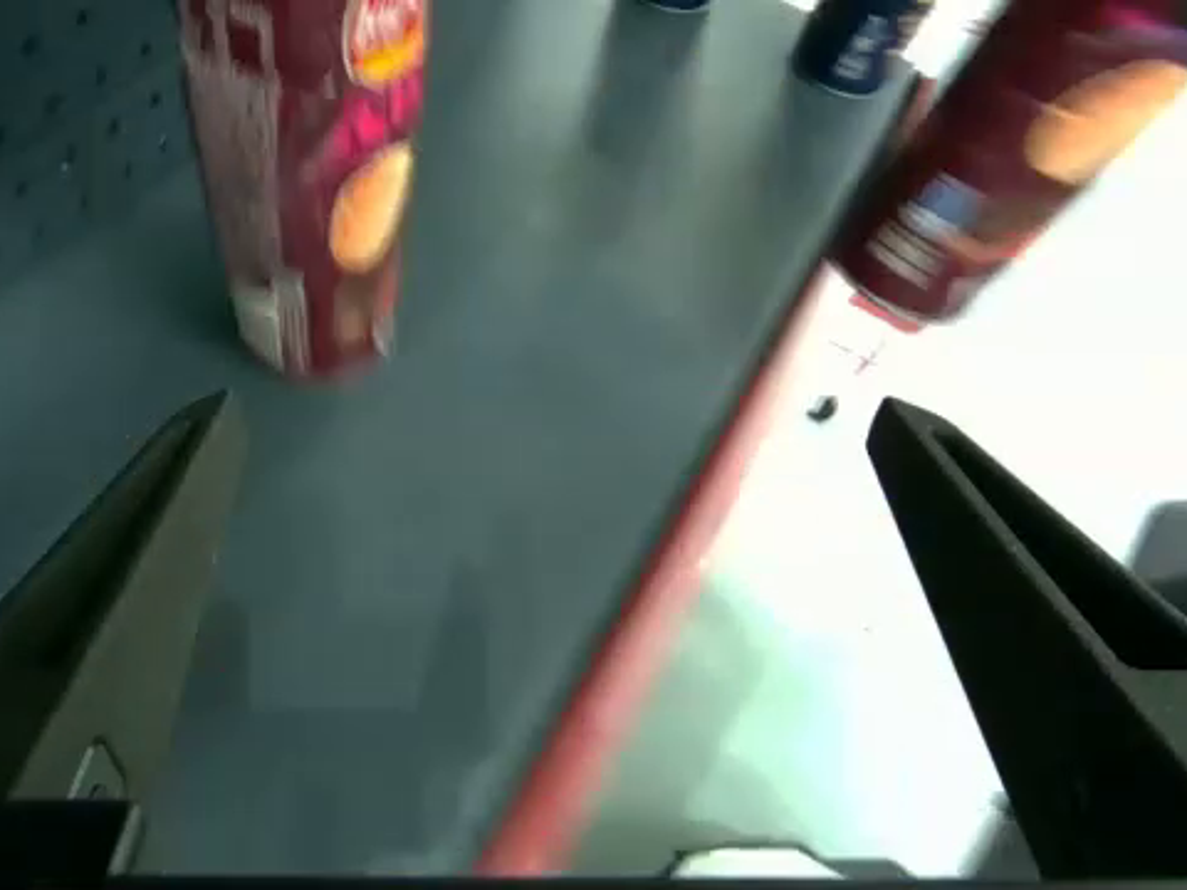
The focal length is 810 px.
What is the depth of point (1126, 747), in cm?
7.5
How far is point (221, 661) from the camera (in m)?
0.278
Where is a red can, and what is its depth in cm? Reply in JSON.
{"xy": [307, 70], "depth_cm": 21.0}
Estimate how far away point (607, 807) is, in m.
0.300
